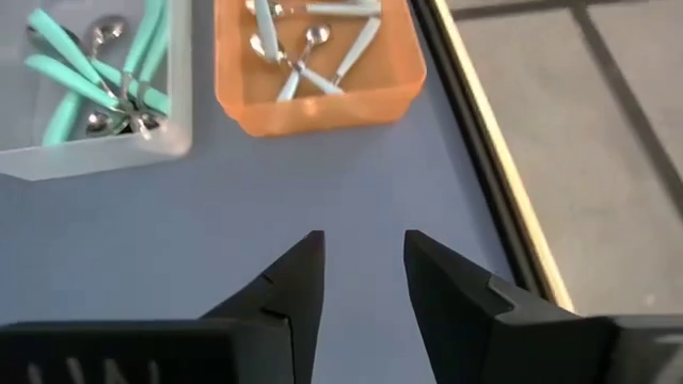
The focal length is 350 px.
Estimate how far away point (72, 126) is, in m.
0.356
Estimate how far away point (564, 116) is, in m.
1.373
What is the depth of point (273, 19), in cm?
40.7
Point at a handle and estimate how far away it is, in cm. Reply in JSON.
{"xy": [41, 63], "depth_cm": 35.3}
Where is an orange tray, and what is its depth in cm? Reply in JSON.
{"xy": [248, 86], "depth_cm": 37.7}
